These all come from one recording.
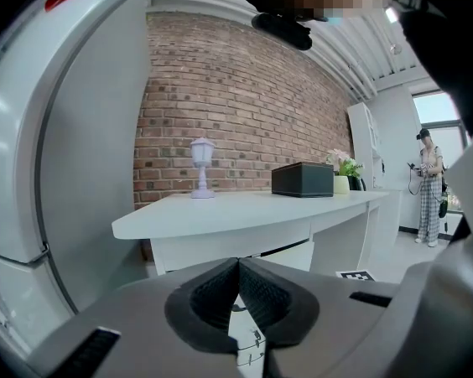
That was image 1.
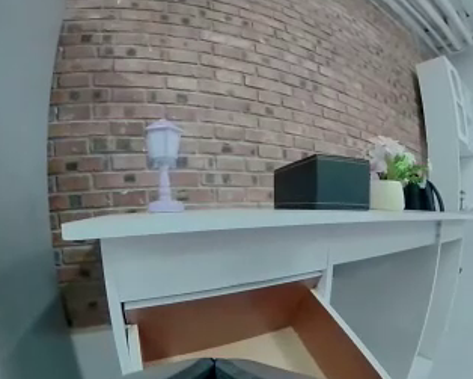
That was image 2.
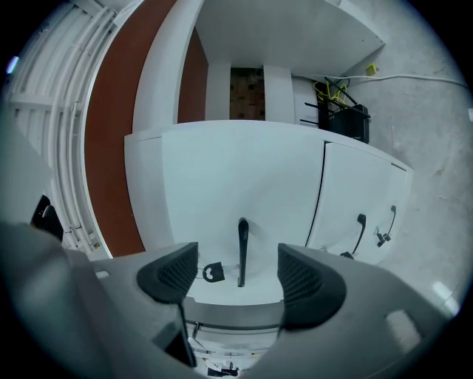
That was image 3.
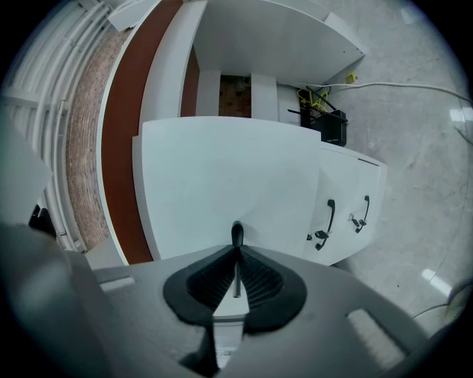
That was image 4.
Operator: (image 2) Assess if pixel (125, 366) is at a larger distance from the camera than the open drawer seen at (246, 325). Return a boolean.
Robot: false
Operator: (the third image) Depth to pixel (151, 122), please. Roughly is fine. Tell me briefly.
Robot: From the lens, pixel (151, 122) is about 11 cm away.
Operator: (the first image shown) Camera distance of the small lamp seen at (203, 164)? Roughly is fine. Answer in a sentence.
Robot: The small lamp seen at (203, 164) lies at roughly 38 cm from the camera.
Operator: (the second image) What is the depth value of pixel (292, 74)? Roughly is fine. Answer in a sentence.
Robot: From the look of it, pixel (292, 74) is 107 cm from the camera.
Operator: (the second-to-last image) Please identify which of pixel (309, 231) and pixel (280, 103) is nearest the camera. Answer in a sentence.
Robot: In the comparison between pixel (309, 231) and pixel (280, 103), the closer to the camera is pixel (309, 231).
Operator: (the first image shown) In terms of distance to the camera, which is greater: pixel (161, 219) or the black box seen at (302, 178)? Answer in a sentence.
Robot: In terms of distance to the camera, between pixel (161, 219) and the black box seen at (302, 178) the larger belongs to the black box seen at (302, 178).
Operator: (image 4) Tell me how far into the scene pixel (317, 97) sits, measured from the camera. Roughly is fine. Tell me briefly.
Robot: In camera coordinates, pixel (317, 97) has a depth of 51 cm.
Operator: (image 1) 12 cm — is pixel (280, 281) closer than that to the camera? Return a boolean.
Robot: true
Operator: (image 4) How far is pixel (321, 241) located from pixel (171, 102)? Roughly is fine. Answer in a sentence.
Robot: A straight line from pixel (321, 241) to pixel (171, 102) would be 40 cm long.
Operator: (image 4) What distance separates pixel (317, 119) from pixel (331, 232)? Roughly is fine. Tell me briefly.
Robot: As the crow flies, pixel (317, 119) to pixel (331, 232) is 67 cm.
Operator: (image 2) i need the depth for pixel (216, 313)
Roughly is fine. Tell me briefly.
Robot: The depth of pixel (216, 313) is 27 cm.
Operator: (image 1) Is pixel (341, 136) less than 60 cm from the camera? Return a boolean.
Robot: false
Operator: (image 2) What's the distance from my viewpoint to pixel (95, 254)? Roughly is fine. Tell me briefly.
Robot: The distance from the camera to pixel (95, 254) is 65 cm.
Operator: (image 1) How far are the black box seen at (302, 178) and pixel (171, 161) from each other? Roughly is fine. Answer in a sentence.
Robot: As the crow flies, the black box seen at (302, 178) to pixel (171, 161) is 64 cm.
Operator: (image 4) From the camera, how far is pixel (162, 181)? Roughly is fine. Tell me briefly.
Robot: Pixel (162, 181) has a depth from the camera of 11 cm.
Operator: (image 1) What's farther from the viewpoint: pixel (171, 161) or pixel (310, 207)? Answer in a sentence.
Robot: Between pixel (171, 161) and pixel (310, 207), the more distant from the lens is pixel (171, 161).
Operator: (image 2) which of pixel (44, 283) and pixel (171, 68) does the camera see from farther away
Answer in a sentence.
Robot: Comparing how far pixel (44, 283) and pixel (171, 68) are from the camera, the farther is pixel (171, 68).
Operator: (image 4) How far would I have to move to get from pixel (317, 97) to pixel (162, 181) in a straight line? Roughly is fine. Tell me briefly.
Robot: As the crow flies, pixel (317, 97) to pixel (162, 181) is 91 cm.
